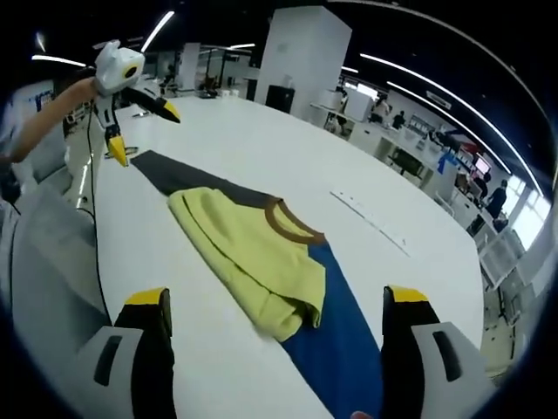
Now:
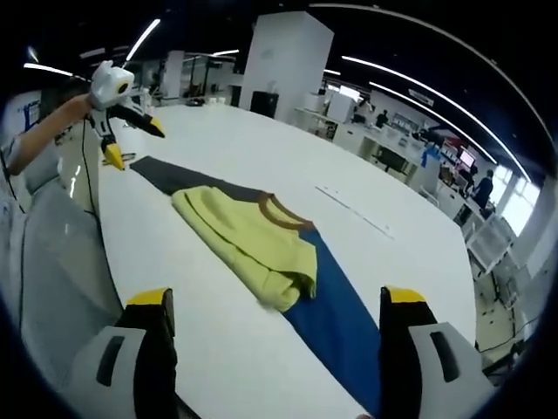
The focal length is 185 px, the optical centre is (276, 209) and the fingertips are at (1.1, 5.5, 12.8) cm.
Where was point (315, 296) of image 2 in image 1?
[318, 326]
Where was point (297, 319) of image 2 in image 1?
[296, 351]
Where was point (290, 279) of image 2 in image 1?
[293, 306]
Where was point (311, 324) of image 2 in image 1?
[311, 355]
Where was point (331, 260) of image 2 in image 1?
[342, 282]
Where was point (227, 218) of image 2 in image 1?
[226, 227]
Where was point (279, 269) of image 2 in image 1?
[280, 293]
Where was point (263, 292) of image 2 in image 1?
[260, 319]
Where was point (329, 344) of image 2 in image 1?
[328, 376]
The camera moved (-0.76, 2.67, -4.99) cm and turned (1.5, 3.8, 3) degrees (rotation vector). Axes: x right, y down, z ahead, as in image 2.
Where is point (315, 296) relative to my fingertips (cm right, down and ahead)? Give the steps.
Match in image 1: (318, 326)
Lens distortion: too large to triangulate
Depth ≈ 27.3 cm
Right of the camera ≈ 6.3 cm
Down from the camera ≈ 14.3 cm
From the fingertips = (right, down, depth) − fingertips = (6.3, 14.3, 27.3) − (1.1, 5.5, 12.8) = (5.2, 8.8, 14.5) cm
Between the fingers? no
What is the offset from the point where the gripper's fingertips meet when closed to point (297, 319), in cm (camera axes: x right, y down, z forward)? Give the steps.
Match in image 1: (296, 351)
Lens distortion: too large to triangulate
Depth ≈ 23.6 cm
Right of the camera ≈ 3.1 cm
Down from the camera ≈ 16.3 cm
From the fingertips = (right, down, depth) − fingertips = (3.1, 16.3, 23.6) − (1.1, 5.5, 12.8) = (2.0, 10.8, 10.8) cm
Between the fingers? no
